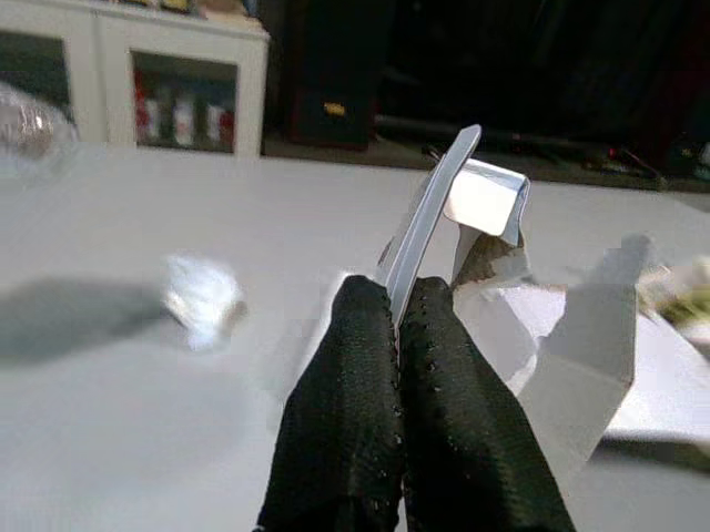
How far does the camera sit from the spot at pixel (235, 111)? 1.089 m.
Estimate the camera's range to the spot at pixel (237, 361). 0.313 m.
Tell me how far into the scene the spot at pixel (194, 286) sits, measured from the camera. 0.357 m.
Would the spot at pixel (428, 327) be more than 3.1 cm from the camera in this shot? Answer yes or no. Yes.
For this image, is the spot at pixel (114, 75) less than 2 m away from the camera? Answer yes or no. Yes.
